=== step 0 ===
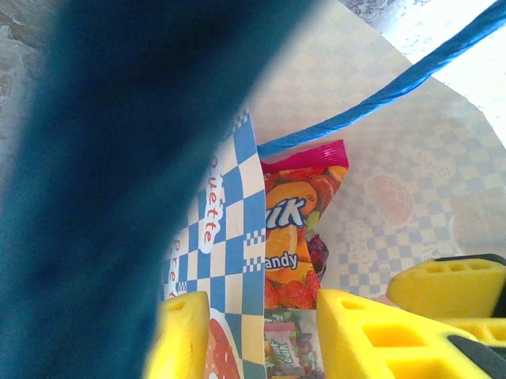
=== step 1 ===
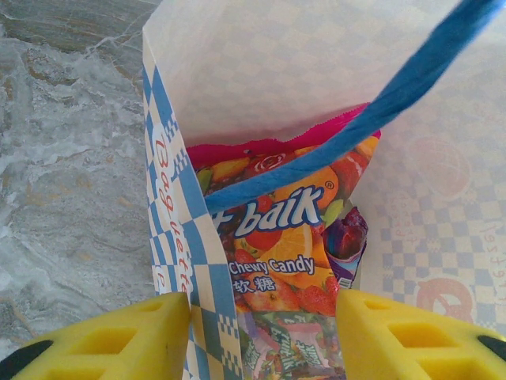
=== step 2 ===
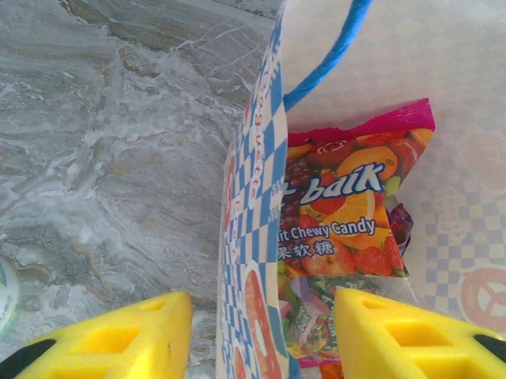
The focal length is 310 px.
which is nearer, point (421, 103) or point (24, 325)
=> point (421, 103)
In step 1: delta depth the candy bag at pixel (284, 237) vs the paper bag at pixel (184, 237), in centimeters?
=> 9.1
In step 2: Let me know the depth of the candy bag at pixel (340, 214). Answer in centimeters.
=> 21.8
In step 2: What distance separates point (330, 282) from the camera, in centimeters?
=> 24.3
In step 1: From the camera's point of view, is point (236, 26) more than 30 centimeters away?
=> nope
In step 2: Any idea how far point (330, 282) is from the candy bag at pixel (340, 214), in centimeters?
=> 6.1
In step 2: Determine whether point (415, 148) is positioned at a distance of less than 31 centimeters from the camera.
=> yep
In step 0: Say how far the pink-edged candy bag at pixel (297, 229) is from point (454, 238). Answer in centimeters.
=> 14.4
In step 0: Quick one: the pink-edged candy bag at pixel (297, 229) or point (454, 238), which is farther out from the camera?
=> point (454, 238)
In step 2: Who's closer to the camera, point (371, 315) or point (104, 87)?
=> point (371, 315)
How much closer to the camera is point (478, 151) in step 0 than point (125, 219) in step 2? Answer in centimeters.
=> 10.0
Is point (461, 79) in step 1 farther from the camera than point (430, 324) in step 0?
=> yep
